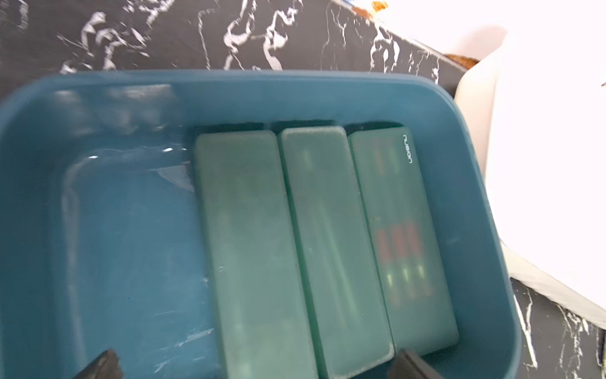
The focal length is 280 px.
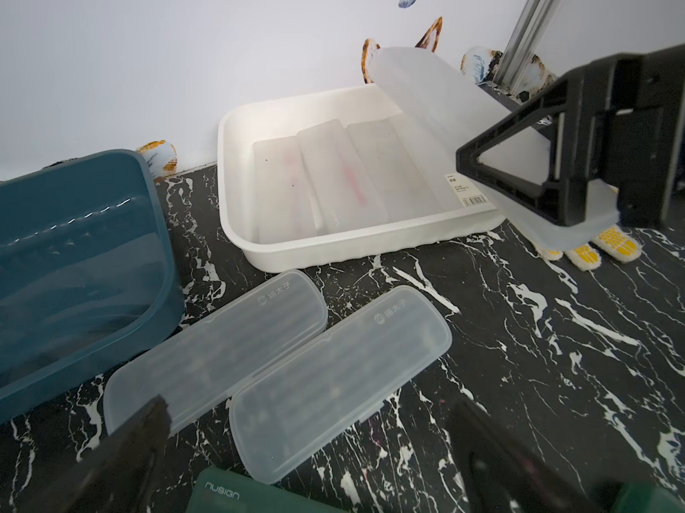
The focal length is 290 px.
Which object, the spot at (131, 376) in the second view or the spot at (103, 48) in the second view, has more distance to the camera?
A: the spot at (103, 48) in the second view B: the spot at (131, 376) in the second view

A: the spot at (103, 48) in the second view

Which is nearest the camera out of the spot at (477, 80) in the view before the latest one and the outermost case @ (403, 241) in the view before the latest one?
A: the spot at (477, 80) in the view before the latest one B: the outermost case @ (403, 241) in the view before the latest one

B: the outermost case @ (403, 241) in the view before the latest one

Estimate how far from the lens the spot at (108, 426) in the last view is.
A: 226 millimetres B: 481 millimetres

A: 226 millimetres

